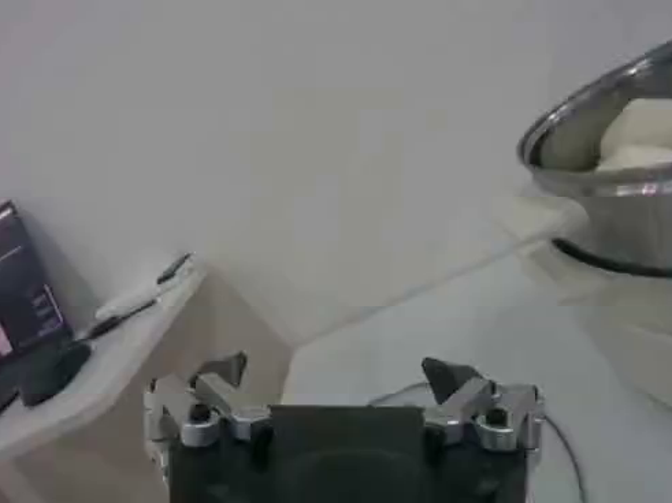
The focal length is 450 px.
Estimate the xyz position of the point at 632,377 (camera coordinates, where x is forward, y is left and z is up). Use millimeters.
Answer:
(382, -246, -105)

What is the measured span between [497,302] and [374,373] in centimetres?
18.9

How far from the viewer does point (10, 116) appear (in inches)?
27.04

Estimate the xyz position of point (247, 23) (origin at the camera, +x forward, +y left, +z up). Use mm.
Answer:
(617, 123, 313)

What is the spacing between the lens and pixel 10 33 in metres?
0.647

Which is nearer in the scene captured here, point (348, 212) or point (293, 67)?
point (293, 67)

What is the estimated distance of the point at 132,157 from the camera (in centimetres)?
69.3

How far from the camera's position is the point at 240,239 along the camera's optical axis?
723 millimetres

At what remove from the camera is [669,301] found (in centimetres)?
29.3

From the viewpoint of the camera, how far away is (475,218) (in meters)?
0.685

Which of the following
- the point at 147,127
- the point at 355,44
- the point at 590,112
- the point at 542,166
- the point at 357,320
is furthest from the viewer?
the point at 357,320

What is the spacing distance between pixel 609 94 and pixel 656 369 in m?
0.255

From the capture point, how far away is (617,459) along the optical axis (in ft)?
1.161

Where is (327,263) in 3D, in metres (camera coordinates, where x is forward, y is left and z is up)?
(0.726, 0.014, -0.019)

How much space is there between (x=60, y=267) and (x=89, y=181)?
0.172 meters

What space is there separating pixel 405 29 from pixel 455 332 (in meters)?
0.405

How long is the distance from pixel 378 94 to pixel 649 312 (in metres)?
0.441

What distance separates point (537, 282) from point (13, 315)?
81.6 cm

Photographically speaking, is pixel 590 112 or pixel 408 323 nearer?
pixel 590 112

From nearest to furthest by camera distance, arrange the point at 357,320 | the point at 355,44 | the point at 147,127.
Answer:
the point at 355,44, the point at 147,127, the point at 357,320

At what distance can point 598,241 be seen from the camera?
31.0 cm

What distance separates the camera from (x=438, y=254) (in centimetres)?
70.8
